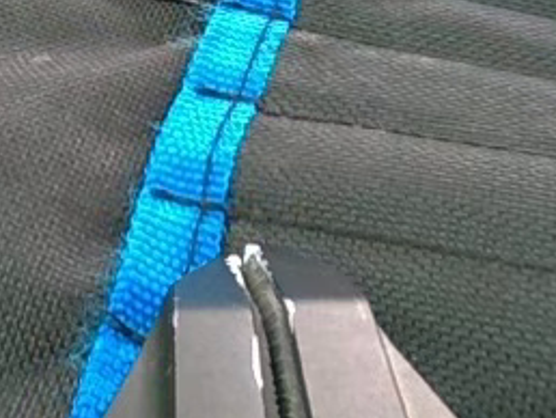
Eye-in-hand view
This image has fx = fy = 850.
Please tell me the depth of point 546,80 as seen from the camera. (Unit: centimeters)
Around 13.3cm
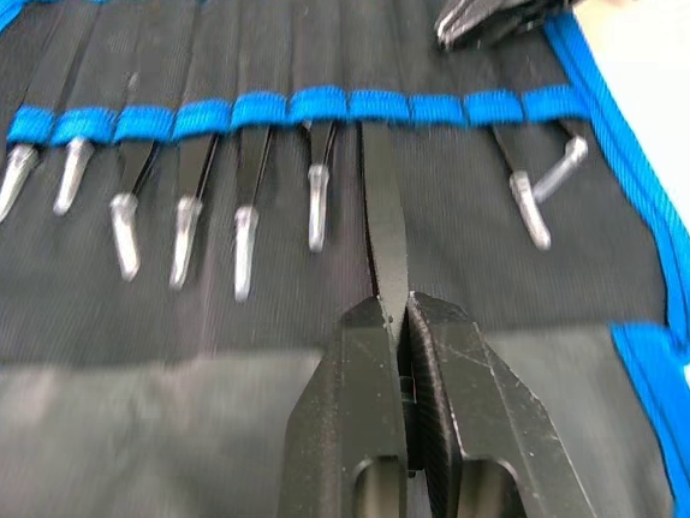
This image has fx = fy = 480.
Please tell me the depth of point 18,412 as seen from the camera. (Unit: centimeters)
Around 10.8cm
